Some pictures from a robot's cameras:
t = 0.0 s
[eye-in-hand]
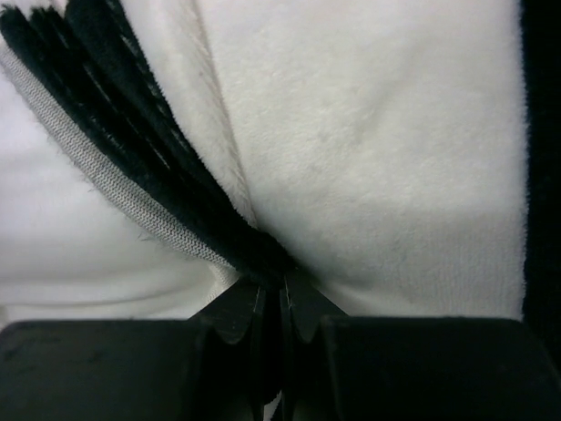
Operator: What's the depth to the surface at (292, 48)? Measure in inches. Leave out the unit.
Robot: 3.5
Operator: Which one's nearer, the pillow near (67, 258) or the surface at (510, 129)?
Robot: surface at (510, 129)
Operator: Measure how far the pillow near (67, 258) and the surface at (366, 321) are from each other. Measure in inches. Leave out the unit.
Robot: 4.9
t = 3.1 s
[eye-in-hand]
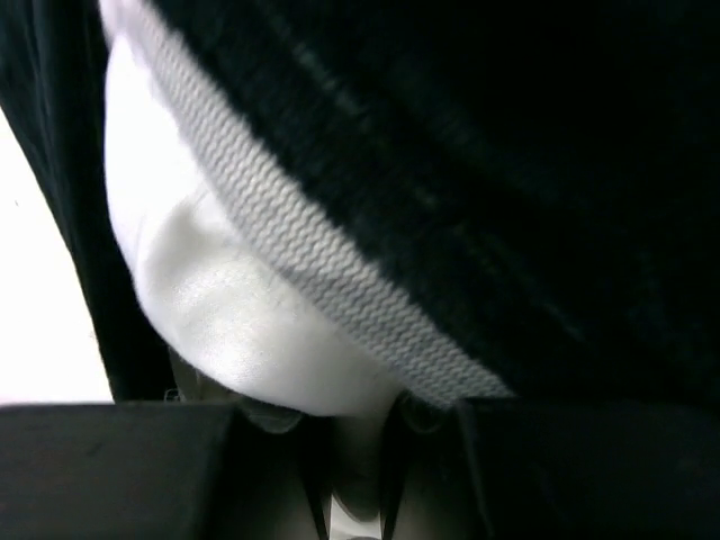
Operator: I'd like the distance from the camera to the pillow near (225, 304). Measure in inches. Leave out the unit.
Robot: 2.8
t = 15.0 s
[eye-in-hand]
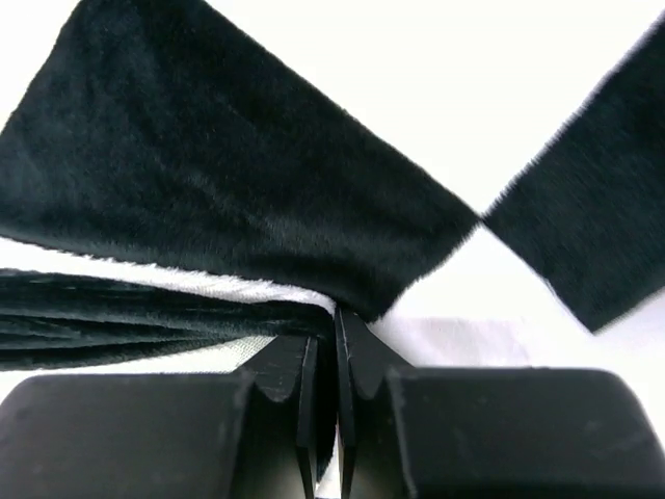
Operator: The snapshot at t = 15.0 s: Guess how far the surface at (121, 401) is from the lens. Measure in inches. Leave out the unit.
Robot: 1.3
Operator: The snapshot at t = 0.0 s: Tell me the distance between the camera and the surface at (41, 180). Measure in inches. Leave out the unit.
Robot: 4.7
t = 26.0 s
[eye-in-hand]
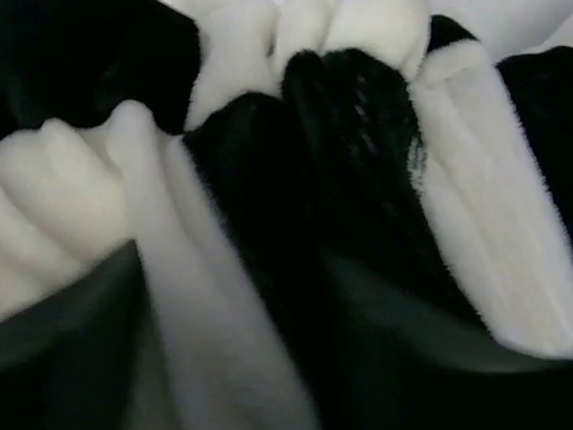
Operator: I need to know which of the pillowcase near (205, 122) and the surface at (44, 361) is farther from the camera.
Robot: pillowcase near (205, 122)
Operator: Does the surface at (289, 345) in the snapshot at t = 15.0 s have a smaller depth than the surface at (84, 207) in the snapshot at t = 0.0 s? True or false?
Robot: true
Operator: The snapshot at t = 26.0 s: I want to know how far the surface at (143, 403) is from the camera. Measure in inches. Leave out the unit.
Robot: 4.8
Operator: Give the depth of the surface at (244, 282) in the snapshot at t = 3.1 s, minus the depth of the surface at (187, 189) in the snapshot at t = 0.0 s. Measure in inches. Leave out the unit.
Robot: -1.6
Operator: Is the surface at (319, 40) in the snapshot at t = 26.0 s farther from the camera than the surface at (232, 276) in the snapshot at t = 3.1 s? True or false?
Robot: true
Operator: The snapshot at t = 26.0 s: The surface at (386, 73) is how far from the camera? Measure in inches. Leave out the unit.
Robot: 5.5
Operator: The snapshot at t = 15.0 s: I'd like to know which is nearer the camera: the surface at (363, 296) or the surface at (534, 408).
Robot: surface at (534, 408)
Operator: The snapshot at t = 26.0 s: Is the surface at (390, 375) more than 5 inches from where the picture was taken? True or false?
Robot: false
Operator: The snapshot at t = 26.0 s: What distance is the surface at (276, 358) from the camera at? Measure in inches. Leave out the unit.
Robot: 4.7
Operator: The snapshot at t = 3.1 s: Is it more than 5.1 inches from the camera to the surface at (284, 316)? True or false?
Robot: false
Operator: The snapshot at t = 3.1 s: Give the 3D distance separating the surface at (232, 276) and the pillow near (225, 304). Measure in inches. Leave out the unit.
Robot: 0.2
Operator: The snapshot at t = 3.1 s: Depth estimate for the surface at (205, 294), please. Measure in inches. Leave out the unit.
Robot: 2.8
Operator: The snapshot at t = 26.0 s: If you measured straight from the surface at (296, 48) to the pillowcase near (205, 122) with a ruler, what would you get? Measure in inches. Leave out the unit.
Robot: 1.3
